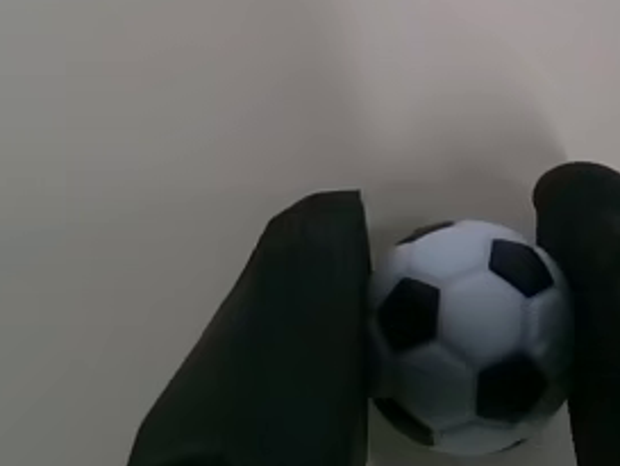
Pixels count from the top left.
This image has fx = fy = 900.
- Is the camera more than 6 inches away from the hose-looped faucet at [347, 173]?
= Not in frame.
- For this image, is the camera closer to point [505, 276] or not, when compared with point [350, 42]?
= Yes.
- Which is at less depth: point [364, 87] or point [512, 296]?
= point [512, 296]
